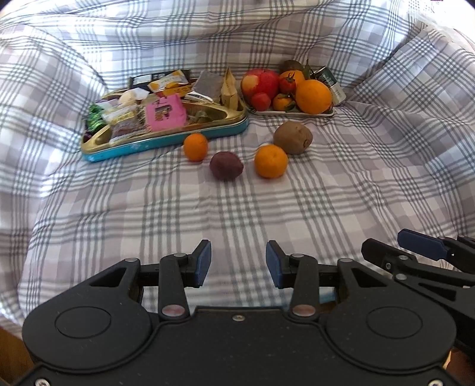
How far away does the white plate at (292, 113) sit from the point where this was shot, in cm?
about 38.4 centimetres
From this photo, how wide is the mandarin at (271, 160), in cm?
about 4.5 centimetres
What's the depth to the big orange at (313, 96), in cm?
about 35.1 centimetres
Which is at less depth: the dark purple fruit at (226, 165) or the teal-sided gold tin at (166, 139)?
the dark purple fruit
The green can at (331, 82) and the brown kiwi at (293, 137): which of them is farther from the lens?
the green can
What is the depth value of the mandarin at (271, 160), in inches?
about 10.8 inches
